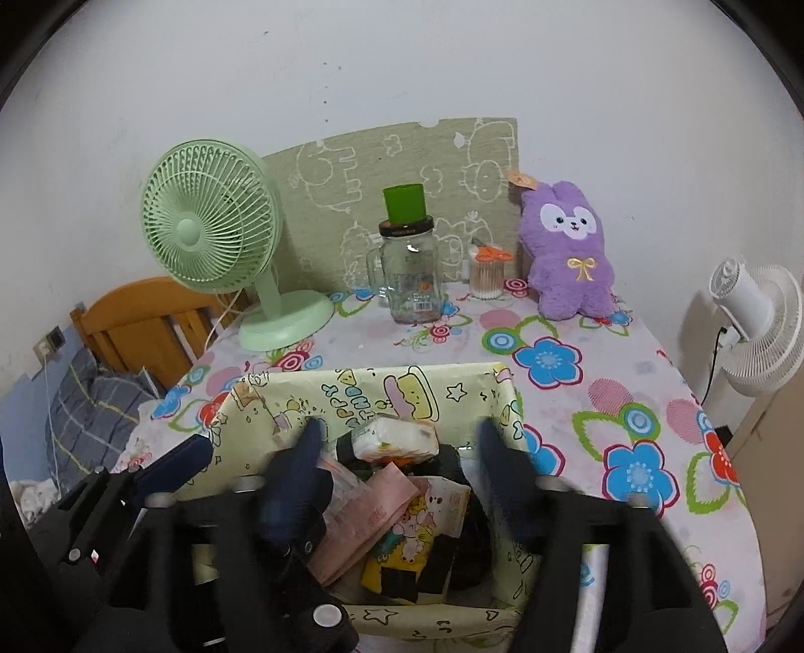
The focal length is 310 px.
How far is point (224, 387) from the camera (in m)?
0.376
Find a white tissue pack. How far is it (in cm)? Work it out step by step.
Position in the image: (394, 440)
Edge pixels: (392, 461), (398, 418)
Size in the image = sqrt((398 - 392)^2 + (461 - 418)^2) = 43 px
Physical size: about 2.6 cm
Distance from the camera = focal length * physical size / size in the image = 310 * 2.6 / 43 = 18.7 cm
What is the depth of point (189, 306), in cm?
59.6
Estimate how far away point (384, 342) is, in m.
0.407
